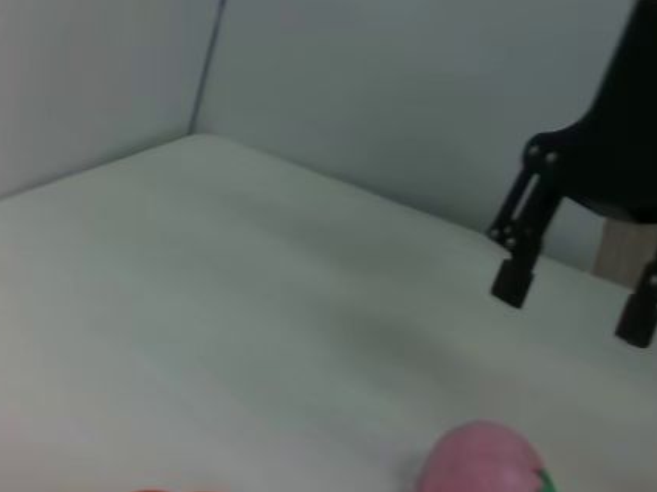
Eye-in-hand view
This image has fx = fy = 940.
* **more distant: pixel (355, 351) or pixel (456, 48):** pixel (456, 48)
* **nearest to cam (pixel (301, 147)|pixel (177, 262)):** pixel (177, 262)
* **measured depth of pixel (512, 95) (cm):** 77.6
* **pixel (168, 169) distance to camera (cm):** 74.3
